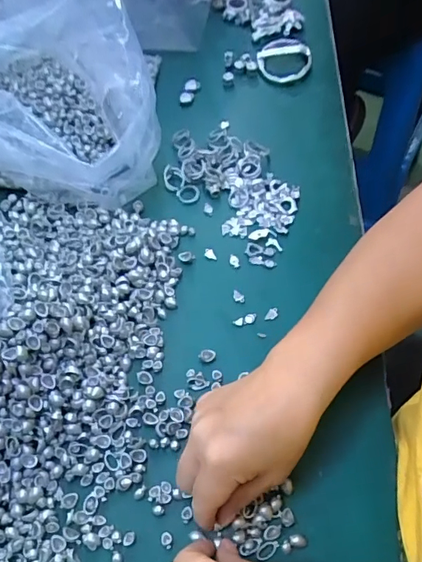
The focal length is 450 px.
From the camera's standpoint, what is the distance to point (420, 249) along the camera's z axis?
0.32 metres

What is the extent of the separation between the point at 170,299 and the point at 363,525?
0.804ft

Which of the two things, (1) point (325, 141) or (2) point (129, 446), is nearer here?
(2) point (129, 446)

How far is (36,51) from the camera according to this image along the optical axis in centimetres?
51.3

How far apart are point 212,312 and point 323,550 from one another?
21.6cm

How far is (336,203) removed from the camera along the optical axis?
0.46m

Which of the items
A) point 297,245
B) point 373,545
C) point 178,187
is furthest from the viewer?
point 178,187

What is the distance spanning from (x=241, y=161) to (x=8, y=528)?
0.39m

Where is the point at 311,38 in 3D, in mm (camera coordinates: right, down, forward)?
(114, -244, 578)

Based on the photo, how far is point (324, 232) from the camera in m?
0.44

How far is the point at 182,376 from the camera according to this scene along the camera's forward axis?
36.4 cm

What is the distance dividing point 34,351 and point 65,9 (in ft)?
1.05

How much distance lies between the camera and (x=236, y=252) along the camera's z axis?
1.436 feet

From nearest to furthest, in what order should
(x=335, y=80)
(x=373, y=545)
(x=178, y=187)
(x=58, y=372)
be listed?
(x=373, y=545) → (x=58, y=372) → (x=178, y=187) → (x=335, y=80)

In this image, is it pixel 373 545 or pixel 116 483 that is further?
pixel 116 483

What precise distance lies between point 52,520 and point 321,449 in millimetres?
205

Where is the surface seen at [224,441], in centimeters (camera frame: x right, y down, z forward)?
(0.9, 9.8, 25.4)

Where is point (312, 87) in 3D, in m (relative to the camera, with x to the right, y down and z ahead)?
(0.111, -0.187, 0.544)

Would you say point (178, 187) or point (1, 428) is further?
point (178, 187)

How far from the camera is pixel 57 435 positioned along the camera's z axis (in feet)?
1.11

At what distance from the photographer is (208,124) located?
0.52 metres

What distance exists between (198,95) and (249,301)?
255 mm

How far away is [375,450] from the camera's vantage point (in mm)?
312
